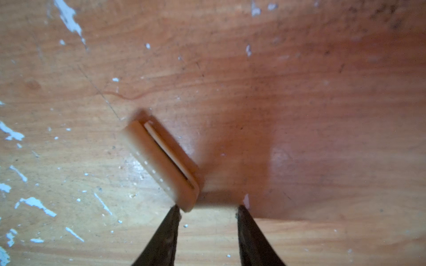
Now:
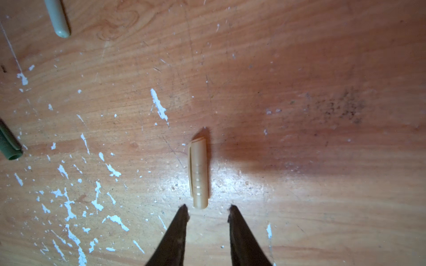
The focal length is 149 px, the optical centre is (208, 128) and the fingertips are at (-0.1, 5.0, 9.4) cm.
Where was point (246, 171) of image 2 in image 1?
[217, 120]
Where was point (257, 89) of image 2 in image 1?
out of view
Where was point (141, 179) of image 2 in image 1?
[58, 142]
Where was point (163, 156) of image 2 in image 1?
[86, 102]
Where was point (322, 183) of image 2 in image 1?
[325, 133]
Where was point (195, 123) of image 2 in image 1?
[130, 38]
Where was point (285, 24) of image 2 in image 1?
out of view
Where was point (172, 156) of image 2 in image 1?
[100, 101]
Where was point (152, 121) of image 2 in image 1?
[54, 37]
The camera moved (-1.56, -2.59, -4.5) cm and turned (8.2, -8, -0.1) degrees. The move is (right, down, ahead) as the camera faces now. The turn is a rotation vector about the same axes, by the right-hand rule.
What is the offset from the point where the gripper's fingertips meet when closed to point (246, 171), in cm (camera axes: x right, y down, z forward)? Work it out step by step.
In image 1: (217, 120)
Lens distortion: small, but non-square pixels can throw off triangulation
Depth ~ 12.3 cm
Right of the camera ~ 3.2 cm
Down from the camera ~ 3.3 cm
From the fingertips = (right, down, depth) - fingertips = (3.2, 3.3, 12.3) - (-0.1, 5.0, 9.4) = (3.3, -1.7, 2.9) cm
Is that point where the fingertips would close? no
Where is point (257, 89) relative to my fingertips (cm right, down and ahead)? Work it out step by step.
In image 1: out of view, so can't triangulate
Depth ~ 10.9 cm
Right of the camera ~ 3.6 cm
Down from the camera ~ -2.7 cm
From the fingertips = (right, down, depth) - fingertips = (3.6, -2.7, 10.9) - (-0.1, 5.0, 9.4) = (3.7, -7.7, 1.5) cm
Is that point where the fingertips would close? no
